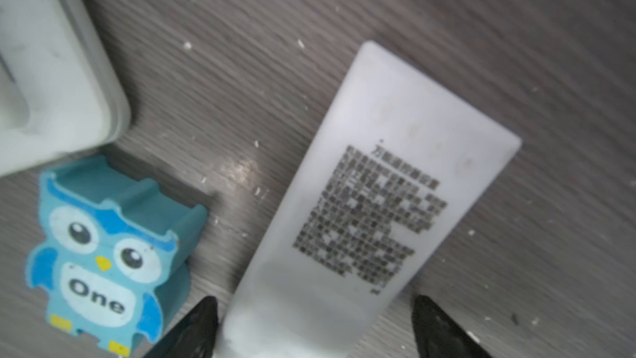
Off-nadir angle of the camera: 21 deg
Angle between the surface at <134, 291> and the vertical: 88 deg
